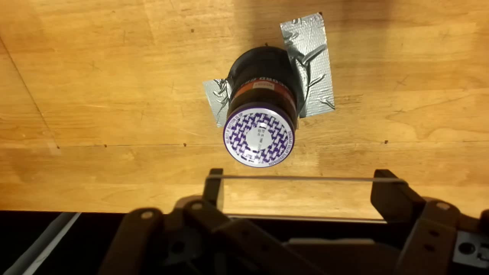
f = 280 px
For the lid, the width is 65 mm.
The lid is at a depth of 256 mm.
